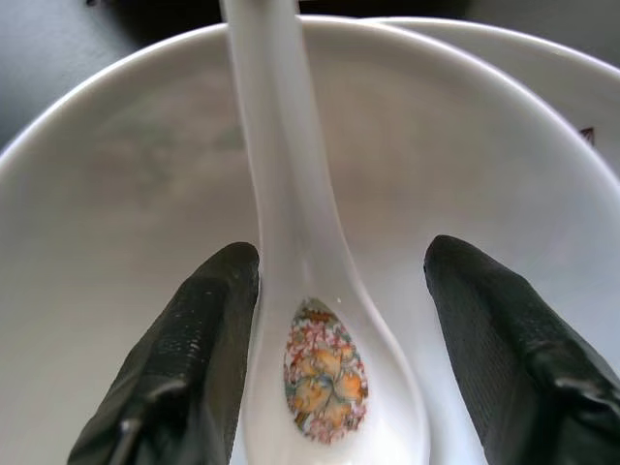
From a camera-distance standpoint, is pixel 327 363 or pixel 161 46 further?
pixel 327 363

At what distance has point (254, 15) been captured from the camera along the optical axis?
0.261 feet

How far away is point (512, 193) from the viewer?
0.098 metres

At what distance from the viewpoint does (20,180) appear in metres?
0.085

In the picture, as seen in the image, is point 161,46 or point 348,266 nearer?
point 161,46

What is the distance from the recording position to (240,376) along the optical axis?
78 millimetres

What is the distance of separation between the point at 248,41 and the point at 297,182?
0.034 metres

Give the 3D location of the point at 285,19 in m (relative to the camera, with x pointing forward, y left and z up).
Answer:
(0.083, 0.005, 0.044)

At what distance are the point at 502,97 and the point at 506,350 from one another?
0.057 meters

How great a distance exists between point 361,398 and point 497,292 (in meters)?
0.059

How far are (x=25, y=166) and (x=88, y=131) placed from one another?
1.5 centimetres

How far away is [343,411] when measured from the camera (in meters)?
0.109

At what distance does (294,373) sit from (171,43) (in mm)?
89

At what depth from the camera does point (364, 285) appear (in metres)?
0.114

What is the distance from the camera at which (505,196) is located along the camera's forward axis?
0.327 feet

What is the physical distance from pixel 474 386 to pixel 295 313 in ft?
0.166

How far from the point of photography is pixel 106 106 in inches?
3.43

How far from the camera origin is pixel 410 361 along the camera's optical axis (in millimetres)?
111

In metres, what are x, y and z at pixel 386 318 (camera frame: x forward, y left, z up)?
(0.113, -0.022, -0.026)

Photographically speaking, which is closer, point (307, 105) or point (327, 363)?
point (307, 105)

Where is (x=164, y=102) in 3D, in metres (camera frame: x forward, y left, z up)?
(0.091, 0.034, 0.029)
